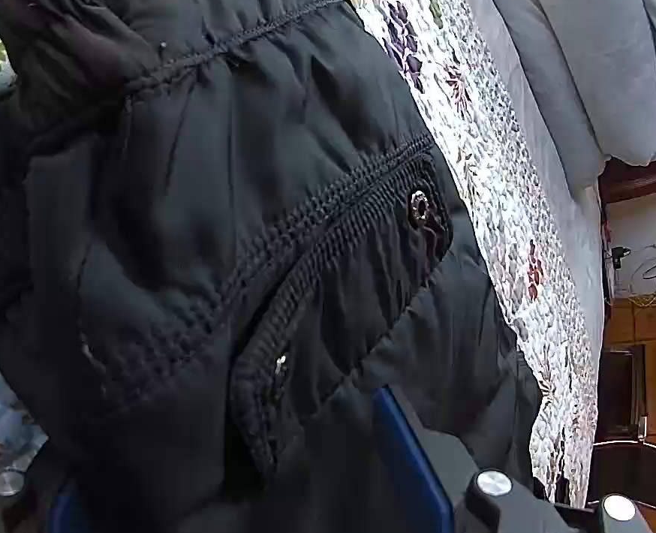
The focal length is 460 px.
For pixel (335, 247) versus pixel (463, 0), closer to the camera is pixel (335, 247).
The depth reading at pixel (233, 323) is 9.2 centimeters.
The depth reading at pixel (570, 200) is 98.7 centimeters.
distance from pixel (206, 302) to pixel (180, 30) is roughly 5.5 centimeters
